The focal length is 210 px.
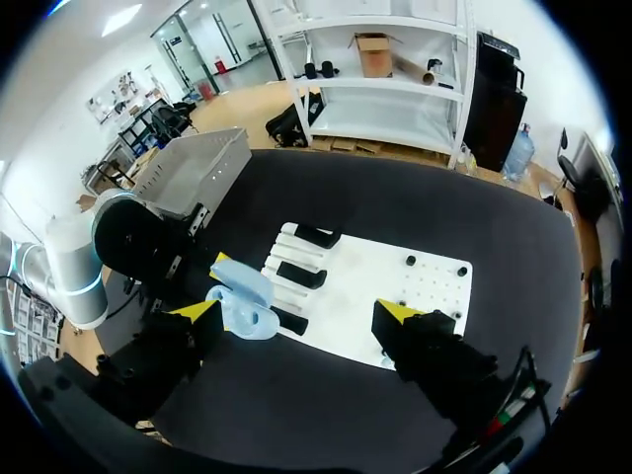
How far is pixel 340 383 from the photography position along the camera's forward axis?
0.20m

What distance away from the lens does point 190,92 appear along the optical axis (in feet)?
9.94

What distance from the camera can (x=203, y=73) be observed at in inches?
112.46

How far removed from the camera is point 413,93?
4.110 ft

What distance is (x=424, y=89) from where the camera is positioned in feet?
2.71

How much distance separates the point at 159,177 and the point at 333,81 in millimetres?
1118

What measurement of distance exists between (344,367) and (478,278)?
22.1cm

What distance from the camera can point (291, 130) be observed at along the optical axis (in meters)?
1.56

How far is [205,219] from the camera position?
14.95 inches

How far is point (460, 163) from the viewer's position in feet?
3.55

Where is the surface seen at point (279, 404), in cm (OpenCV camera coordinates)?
(-3.1, 22.5, 19.9)

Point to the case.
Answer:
[244,297]

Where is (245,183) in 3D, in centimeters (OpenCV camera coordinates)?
(-12.3, -9.9, 42.1)

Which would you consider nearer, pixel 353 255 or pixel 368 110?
pixel 353 255

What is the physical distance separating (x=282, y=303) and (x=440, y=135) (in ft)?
5.10

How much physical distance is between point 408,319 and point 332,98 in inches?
79.30

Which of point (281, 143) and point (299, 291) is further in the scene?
point (281, 143)

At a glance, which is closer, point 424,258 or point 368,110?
point 424,258
